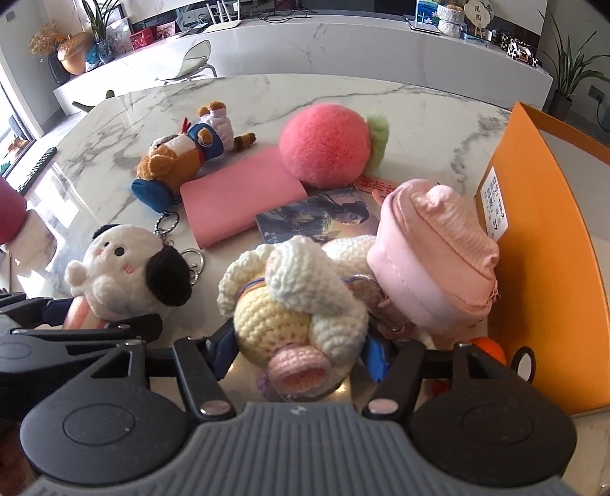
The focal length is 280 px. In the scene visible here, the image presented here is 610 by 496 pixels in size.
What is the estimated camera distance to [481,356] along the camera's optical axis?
7.4 cm

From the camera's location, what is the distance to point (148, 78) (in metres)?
1.351

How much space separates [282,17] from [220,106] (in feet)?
4.642

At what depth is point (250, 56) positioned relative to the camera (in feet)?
3.999

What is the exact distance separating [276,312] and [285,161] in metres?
0.163

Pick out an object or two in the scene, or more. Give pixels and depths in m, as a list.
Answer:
- crocheted doll (294, 305): 0.111 m
- orange container (541, 244): 0.124 m

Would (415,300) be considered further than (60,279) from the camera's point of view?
No

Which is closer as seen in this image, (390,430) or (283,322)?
(390,430)

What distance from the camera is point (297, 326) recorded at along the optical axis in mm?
114

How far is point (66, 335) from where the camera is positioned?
0.098 meters

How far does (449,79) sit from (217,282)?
1.505 meters

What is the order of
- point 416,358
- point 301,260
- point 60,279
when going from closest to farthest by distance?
point 416,358 → point 301,260 → point 60,279

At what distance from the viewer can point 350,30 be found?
1.018 m

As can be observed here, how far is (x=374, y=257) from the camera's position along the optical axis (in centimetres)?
13.2

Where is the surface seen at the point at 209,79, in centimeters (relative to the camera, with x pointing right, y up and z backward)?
(-17.4, 34.0, -45.0)

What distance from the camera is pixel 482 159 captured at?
0.919ft

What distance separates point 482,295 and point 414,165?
0.635 feet

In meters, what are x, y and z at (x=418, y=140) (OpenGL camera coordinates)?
(0.140, 0.139, -0.299)
